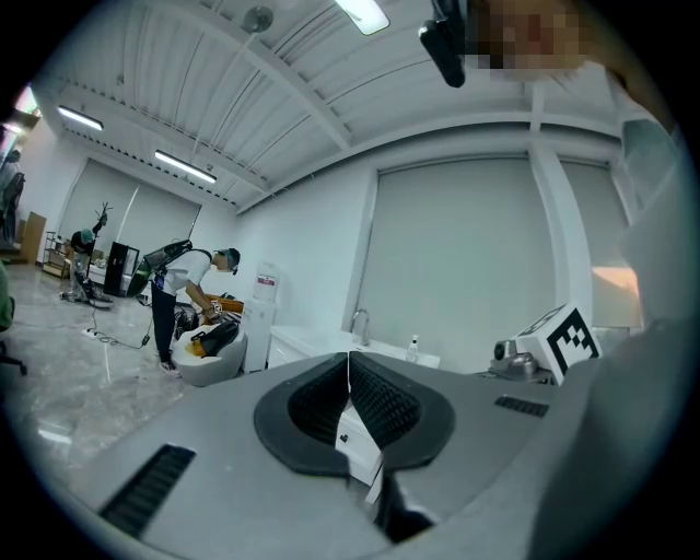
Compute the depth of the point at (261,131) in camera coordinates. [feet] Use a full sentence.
The z-distance from the camera to the point at (261,131) is 5.1 ft.
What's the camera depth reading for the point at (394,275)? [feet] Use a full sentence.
The point at (394,275) appears at a camera distance of 4.4 ft.
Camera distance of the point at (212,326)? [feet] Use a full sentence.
The point at (212,326) sits 4.8 ft from the camera.
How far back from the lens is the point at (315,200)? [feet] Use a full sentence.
The point at (315,200) lies at roughly 6.6 ft from the camera.
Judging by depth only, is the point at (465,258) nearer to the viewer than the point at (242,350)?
Yes.
